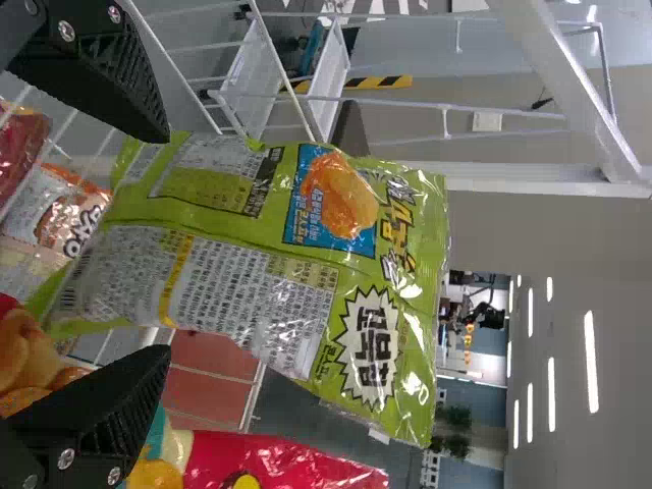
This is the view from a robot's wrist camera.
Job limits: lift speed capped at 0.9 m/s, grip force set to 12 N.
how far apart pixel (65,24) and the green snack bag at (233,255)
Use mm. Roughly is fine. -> 115
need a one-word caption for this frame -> Snacks
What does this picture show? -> A view past two black gripper fingers of a green snack bag with Korean text, with other snack packets, white wire racks and a room with ceiling lights around it.
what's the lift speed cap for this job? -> The lift speed is capped at 0.9 m/s.
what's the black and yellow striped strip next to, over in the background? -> White metal racks
